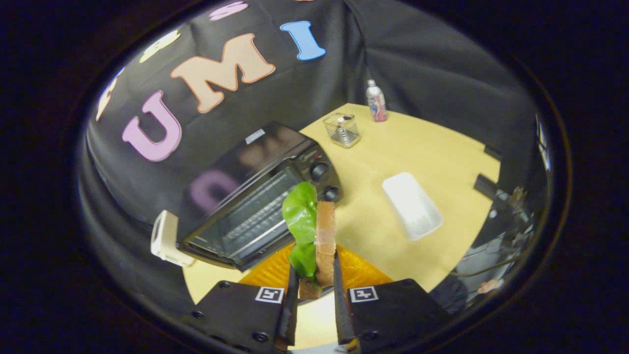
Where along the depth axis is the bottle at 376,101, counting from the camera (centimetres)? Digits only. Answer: 47.7
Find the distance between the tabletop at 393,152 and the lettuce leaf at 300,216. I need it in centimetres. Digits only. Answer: 41.0
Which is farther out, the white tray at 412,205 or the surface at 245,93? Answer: surface at 245,93
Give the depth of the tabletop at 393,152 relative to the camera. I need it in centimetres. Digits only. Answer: 43.3
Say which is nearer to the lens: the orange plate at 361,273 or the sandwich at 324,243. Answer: orange plate
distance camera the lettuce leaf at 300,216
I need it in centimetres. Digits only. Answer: 12.8
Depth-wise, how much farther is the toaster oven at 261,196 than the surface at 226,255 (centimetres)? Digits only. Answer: 13.4
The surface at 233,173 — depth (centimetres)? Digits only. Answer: 25.9
